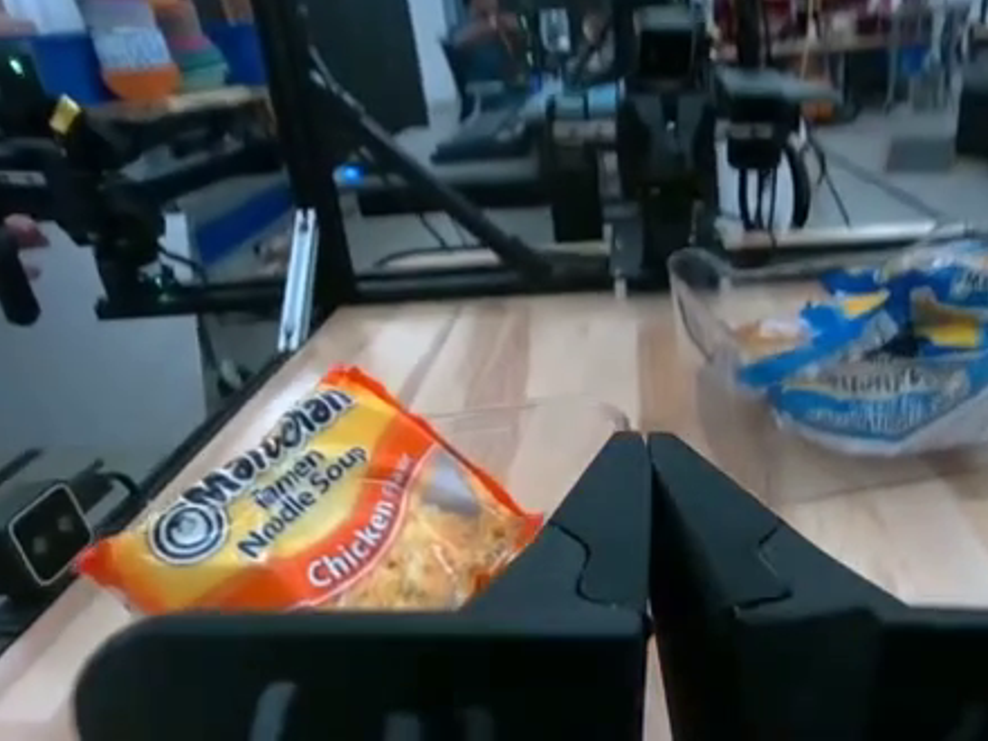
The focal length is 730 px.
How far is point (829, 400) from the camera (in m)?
0.426
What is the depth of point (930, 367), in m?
0.407
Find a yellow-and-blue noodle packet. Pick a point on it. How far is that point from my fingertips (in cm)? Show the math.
Where the fingertips would meet: pixel (643, 461), depth ≈ 10.9 cm
Yellow-and-blue noodle packet: pixel (843, 326), depth ≈ 43.3 cm
Ahead = object depth − fingertip depth = 43.3 − 10.9 = 32.4 cm
Right of the fingertips ≈ 15.0 cm
Down from the fingertips ≈ -2.5 cm
Distance = √(ahead² + right² + down²) = √(32.4² + 15.0² + (-2.5)²) = 35.8 cm
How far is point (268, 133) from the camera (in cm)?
100.9
